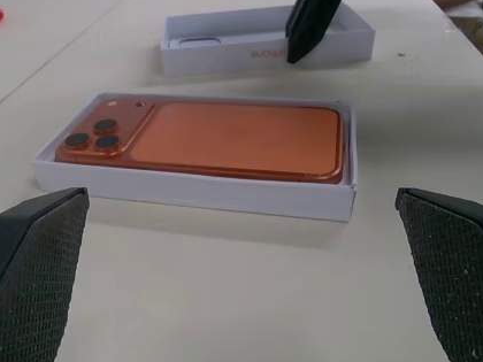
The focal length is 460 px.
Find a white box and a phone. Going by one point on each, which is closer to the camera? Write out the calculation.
White box: pixel (305, 200), depth ≈ 21.8 cm
Phone: pixel (205, 137), depth ≈ 25.7 cm
Comparison: 21.8 < 25.7
Answer: white box
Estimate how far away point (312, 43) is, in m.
0.365
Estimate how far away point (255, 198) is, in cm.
22.5
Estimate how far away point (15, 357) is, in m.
0.066
